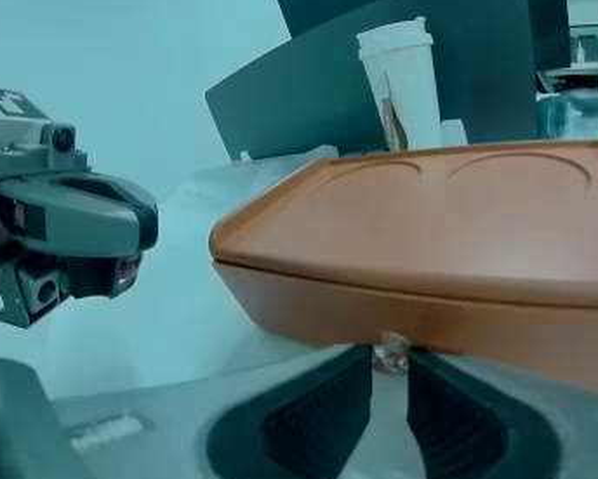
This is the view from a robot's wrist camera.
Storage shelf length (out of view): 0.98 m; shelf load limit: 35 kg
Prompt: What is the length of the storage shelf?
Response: The storage shelf is 0.98 m long.

Prompt: Looking at this photo, what's the depth of the spot near column 529, row 334?
Response: 6.5 centimetres

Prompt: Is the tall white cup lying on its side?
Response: No, the white cup is standing upright.

Prompt: From the paper cup near column 402, row 82, how far is the surface at column 150, row 212?
Response: 25.8 centimetres

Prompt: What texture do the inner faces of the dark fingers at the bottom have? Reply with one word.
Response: Ridged

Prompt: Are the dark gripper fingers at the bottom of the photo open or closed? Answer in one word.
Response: Closed

